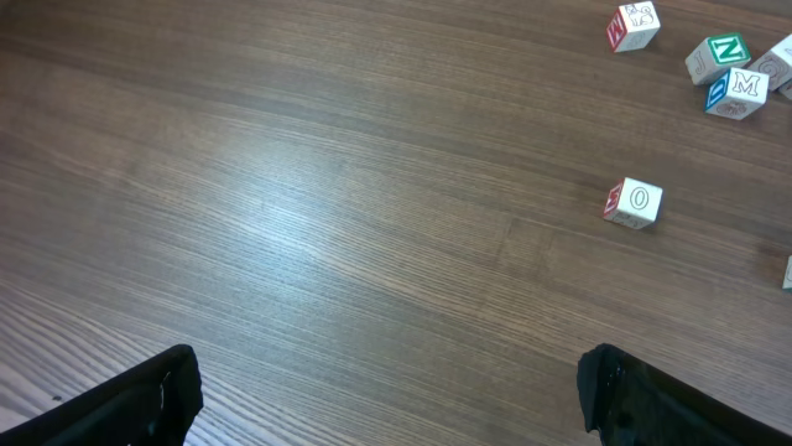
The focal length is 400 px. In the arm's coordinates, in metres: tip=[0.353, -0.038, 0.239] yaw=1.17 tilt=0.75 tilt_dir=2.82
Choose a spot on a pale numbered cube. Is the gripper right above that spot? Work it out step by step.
Pale numbered cube: pixel (738, 91)
Going straight down, the gripper lands at: (417, 352)
Error right in the image ≈ 0.287 m
Error up in the image ≈ 0.223 m
Image right, in the arm's axes = (cos(yaw), sin(yaw)) = (cos(1.17), sin(1.17)) = (0.390, 0.921)
Image up, in the arm's axes = (-sin(yaw), cos(yaw)) = (-0.921, 0.390)
Move = error right · image right + error up · image up = 0.287 · (0.390, 0.921) + 0.223 · (-0.921, 0.390) = (-0.093, 0.351) m
Goal = tip + move = (0.353, -0.038) + (-0.093, 0.351) = (0.260, 0.313) m
Length of the move = √((-0.093)² + 0.351²) = 0.363 m
Lined up (within 0.02 m)? 0.363 ≥ 0.02, so no
